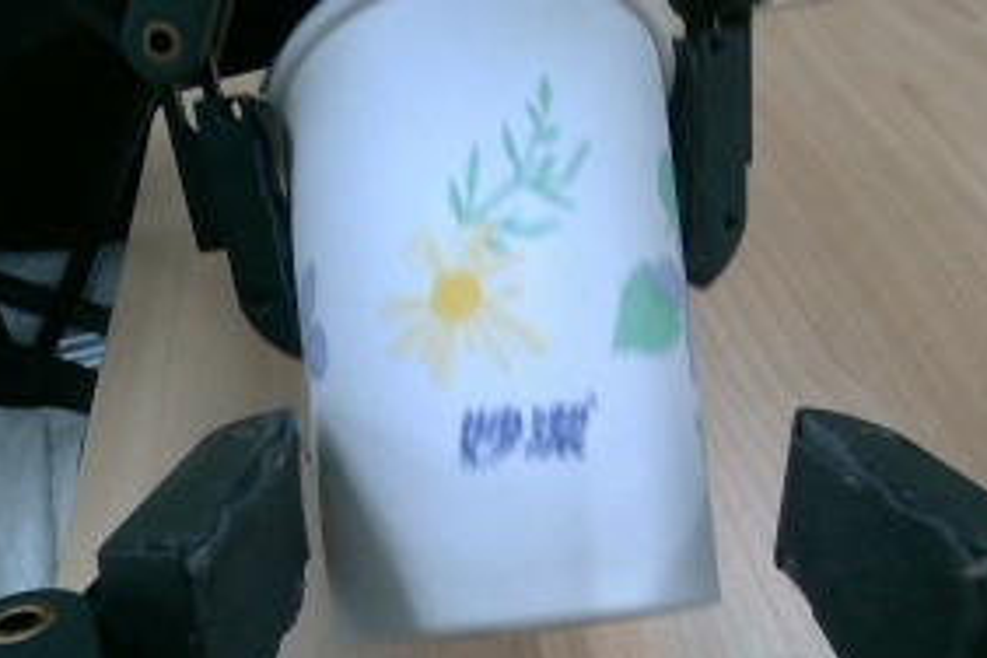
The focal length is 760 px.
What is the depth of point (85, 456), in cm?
26.7
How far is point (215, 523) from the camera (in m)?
0.071
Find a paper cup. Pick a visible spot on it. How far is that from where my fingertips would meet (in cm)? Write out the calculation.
Where the fingertips would meet: pixel (541, 464), depth ≈ 11.2 cm
Paper cup: pixel (516, 498), depth ≈ 9.0 cm
Ahead = object depth − fingertip depth = 9.0 − 11.2 = -2.2 cm
Right of the fingertips ≈ -0.5 cm
Down from the fingertips ≈ 0.3 cm
Distance = √(ahead² + right² + down²) = √((-2.2)² + (-0.5)² + 0.3²) = 2.3 cm
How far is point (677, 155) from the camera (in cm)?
12.5
